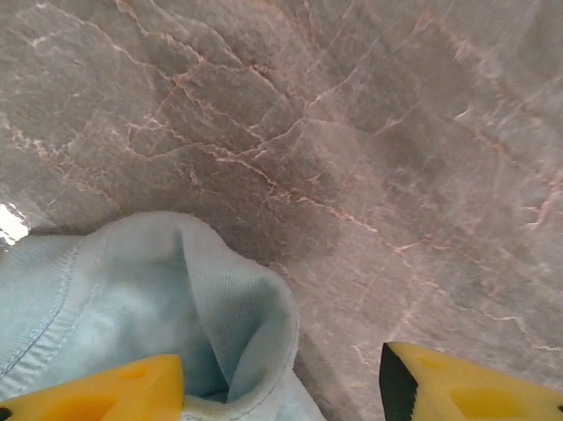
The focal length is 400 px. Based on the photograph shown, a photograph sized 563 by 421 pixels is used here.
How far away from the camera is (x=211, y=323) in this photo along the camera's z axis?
104 mm

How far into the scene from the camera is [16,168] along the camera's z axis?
0.336 feet

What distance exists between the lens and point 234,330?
10.5 cm

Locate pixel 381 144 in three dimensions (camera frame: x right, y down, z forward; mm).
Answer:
(29, -19, 116)

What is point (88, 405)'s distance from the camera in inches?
2.80

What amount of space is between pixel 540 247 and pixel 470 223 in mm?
30

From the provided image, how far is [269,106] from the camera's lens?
0.108 meters

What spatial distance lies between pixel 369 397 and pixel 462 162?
0.298 ft

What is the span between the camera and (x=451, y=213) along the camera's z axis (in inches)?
4.99

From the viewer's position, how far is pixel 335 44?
10.6 centimetres

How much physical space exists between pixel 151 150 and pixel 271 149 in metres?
0.033

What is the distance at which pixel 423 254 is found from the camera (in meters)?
0.130

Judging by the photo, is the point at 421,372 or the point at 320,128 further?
the point at 320,128

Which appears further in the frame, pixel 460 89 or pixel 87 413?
pixel 460 89

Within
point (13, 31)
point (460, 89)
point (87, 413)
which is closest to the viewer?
point (87, 413)

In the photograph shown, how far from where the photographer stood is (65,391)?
7.1 centimetres

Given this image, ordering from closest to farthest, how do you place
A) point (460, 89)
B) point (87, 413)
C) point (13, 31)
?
point (87, 413) → point (13, 31) → point (460, 89)

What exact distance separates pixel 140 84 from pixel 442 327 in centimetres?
12.6

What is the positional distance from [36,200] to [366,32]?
0.100m

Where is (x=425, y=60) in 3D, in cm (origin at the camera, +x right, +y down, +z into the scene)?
(4.0, -4.2, 11.0)

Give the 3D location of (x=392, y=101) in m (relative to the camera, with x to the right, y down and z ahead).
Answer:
(0.031, -0.031, 0.113)
